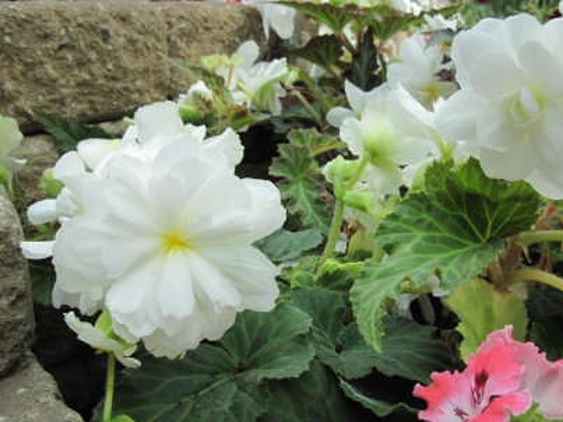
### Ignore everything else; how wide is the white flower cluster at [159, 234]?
9.4 centimetres

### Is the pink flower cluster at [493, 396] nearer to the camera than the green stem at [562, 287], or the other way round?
the pink flower cluster

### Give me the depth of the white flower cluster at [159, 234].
37.9 centimetres

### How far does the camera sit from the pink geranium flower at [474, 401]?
33.5 centimetres

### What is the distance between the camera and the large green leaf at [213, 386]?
43.2 centimetres

